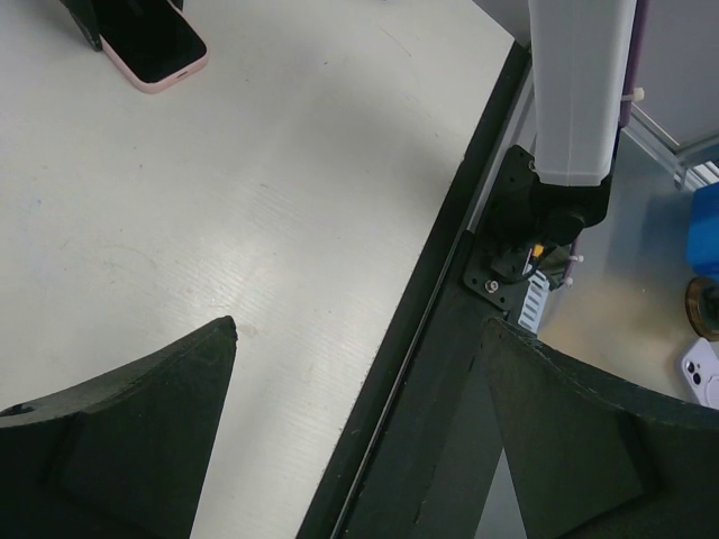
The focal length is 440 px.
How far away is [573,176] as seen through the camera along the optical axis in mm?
350

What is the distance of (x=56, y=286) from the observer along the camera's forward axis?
12.62 inches

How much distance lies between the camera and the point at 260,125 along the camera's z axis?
0.408 m

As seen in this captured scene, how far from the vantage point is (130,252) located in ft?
1.131

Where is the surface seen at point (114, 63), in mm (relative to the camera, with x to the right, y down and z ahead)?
(-208, -178, 365)

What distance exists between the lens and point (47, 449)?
62 mm

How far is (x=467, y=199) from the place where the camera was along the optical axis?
0.496 m

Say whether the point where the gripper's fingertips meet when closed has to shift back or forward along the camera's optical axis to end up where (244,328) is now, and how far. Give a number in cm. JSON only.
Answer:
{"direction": "forward", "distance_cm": 22.1}

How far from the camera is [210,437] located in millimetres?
127

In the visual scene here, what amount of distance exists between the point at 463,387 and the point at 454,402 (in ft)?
0.059

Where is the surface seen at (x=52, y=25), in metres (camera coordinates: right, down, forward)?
(-0.249, -0.202, 0.351)

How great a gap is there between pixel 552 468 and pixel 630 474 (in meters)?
0.030

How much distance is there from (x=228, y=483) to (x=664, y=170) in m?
0.709

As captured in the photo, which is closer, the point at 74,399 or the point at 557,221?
the point at 74,399

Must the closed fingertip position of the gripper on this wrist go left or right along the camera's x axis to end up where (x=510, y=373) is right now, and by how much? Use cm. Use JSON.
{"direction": "right", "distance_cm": 4.2}

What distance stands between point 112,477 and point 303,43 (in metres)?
0.456

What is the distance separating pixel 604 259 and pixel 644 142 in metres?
0.216

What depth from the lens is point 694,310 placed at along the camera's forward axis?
602 mm

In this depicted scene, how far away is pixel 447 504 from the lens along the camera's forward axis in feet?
1.346

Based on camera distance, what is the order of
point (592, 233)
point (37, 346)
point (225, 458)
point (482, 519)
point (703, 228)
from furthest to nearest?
1. point (703, 228)
2. point (592, 233)
3. point (482, 519)
4. point (225, 458)
5. point (37, 346)

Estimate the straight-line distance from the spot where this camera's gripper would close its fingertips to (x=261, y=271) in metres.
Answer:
0.251

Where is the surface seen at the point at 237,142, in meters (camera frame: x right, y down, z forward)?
(-0.112, -0.121, 0.396)

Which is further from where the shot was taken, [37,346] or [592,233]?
[592,233]

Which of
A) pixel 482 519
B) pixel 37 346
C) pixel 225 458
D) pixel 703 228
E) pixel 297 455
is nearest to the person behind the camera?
pixel 37 346

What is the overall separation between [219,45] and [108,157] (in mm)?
149

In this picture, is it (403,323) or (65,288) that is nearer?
(65,288)

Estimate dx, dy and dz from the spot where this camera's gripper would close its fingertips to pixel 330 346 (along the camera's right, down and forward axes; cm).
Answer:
(-2.7, 4.6, 24.9)
